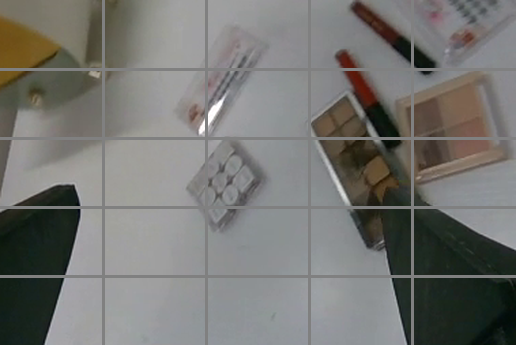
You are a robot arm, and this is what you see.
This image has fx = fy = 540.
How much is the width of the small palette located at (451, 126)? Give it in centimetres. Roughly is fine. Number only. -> 7
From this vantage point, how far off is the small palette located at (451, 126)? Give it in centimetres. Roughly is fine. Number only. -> 39
